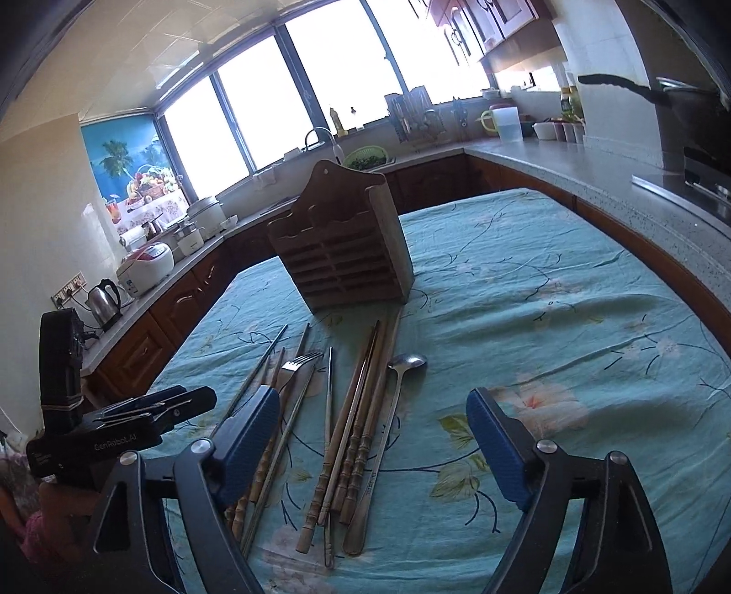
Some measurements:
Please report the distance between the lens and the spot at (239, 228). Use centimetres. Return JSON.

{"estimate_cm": 135.8}

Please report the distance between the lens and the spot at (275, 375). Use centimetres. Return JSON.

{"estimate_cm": 27.9}

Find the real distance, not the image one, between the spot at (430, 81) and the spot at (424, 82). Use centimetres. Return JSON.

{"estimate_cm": 3.9}

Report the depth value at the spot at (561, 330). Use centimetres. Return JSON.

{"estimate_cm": 19.2}

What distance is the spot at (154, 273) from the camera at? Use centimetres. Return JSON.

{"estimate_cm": 99.5}

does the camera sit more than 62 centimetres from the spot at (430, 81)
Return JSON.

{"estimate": true}

